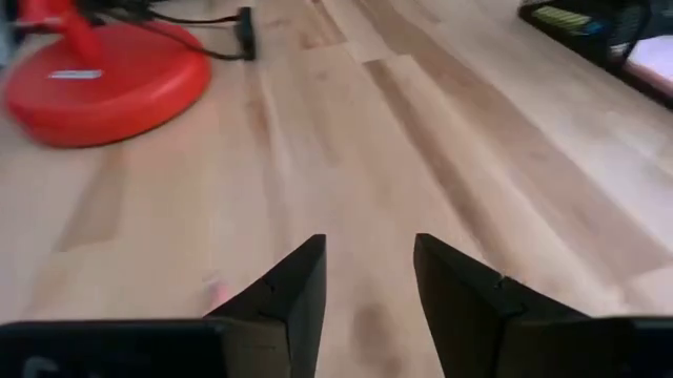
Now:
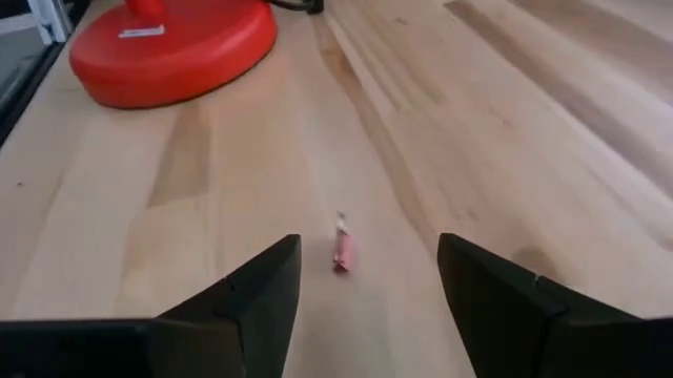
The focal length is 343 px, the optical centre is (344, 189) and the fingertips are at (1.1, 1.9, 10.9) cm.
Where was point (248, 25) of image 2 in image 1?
[180, 74]
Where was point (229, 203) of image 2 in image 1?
[131, 251]
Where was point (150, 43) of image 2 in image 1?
[88, 86]
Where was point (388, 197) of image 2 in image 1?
[265, 256]
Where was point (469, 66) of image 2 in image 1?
[368, 130]
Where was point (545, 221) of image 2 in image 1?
[390, 281]
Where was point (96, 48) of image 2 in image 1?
[34, 87]
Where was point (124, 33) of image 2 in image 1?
[64, 72]
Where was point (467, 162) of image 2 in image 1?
[342, 222]
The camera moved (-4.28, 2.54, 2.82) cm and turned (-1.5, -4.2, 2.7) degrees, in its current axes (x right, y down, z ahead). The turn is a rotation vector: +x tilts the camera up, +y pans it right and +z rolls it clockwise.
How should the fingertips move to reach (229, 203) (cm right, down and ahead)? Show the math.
Same point in image 1: (131, 251)
Lens distortion: small
Without the rotation = (131, 251) rotated by (1.5, 4.2, -2.7) degrees = (168, 248)
Shift in x = 168 - 229 = -61 px
Pixels from centre = 168 - 344 = -176 px
Depth = (focal length * move right - pixels from centre * move ahead) / shift = (343 * (-4.28) - (-176) * 2.82) / (-61) = (-1468.04 - (-496.32)) / (-61) = -971.72 / (-61) = 15.9 cm
Right of the camera = (x - centre x) * depth / focal length = (229 - 344) * 15.9 / 343 = -5.3 cm
Down from the camera = (y - centre y) * depth / focal length = (203 - 189) * 15.9 / 343 = 0.6 cm
Offset = (right, down, depth) - fingertips = (-5.3, 0.6, 15.9) - (1.1, 1.9, 10.9) = (-6.4, -1.3, 5.0) cm
Is that point where the fingertips would close? no
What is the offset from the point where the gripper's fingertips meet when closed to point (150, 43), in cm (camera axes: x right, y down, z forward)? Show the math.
Same point in image 1: (88, 86)
Lens distortion: small
Without the rotation = (88, 86) rotated by (1.5, 4.2, -2.7) degrees = (119, 93)
Shift in y = 93 - 43 = 50 px
Pixels from centre = 93 - 189 = -96 px
Depth = (focal length * move down - pixels from centre * move ahead) / shift = (343 * 2.54 - (-96) * 2.82) / 50 = (871.22 - (-270.72)) / 50 = 1141.94 / 50 = 22.8 cm
Right of the camera = (x - centre x) * depth / focal length = (150 - 344) * 22.8 / 343 = -12.9 cm
Down from the camera = (y - centre y) * depth / focal length = (43 - 189) * 22.8 / 343 = -9.7 cm
Offset = (right, down, depth) - fingertips = (-12.9, -9.7, 22.8) - (1.1, 1.9, 10.9) = (-14.0, -11.6, 11.9) cm
Is that point where the fingertips would close? no
